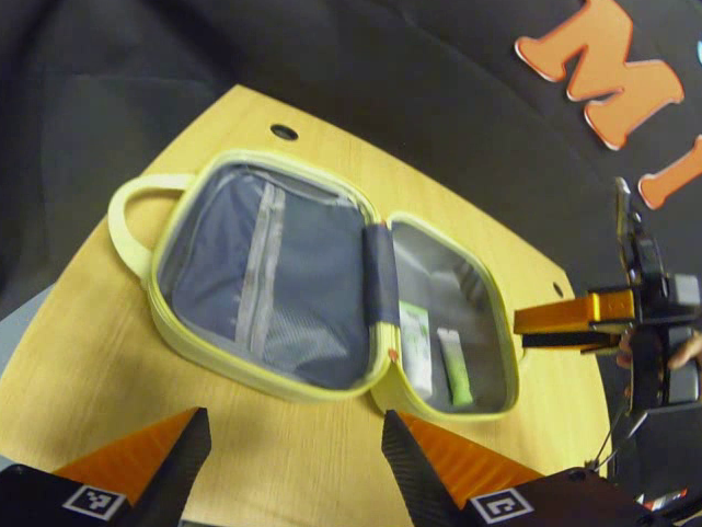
measured distance the green cap located at (456, 368) to the case located at (262, 279):
28.7 cm
deeper of point (465, 306) and the round wooden table located at (81, 385):
point (465, 306)
the case located at (262, 279) distance from viewpoint:
32.2 cm
depth to the green cap located at (456, 368):
43.2 cm
